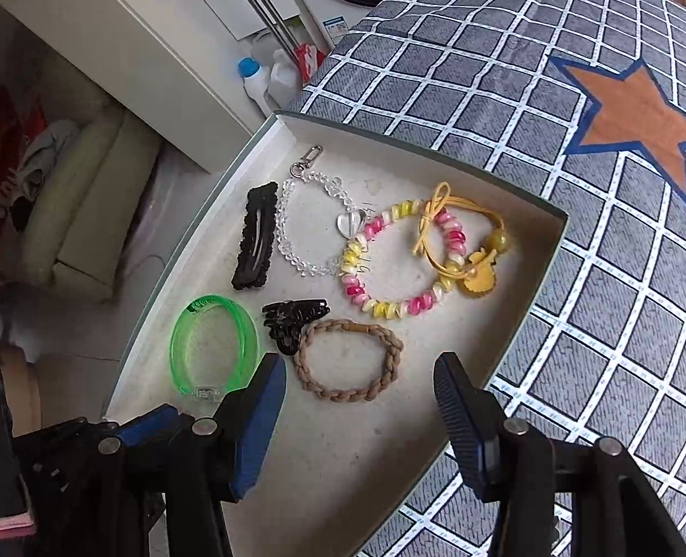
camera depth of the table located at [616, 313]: 14cm.
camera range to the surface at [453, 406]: 9cm.
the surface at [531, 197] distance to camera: 14cm.
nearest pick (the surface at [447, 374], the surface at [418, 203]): The surface at [447, 374].
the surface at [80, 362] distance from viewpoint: 122cm.
